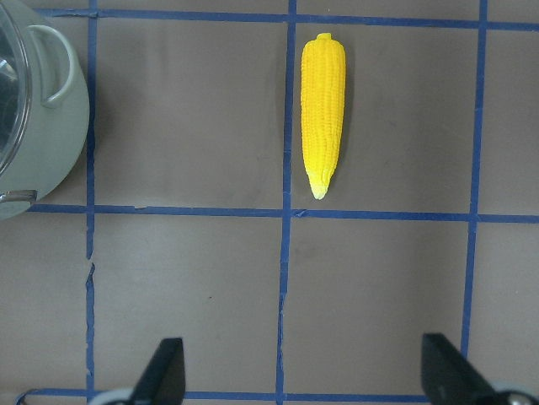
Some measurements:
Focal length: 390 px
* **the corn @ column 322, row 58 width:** 47 millimeters
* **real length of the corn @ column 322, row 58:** 190 millimeters
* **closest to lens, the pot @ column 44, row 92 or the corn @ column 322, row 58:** The pot
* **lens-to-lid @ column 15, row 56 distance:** 345 millimeters
